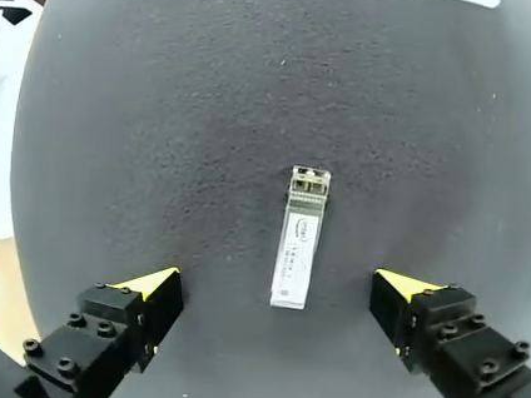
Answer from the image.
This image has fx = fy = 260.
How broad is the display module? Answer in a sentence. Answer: I don't see any display module in this image.
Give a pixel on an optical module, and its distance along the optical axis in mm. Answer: <298, 239>, 98mm
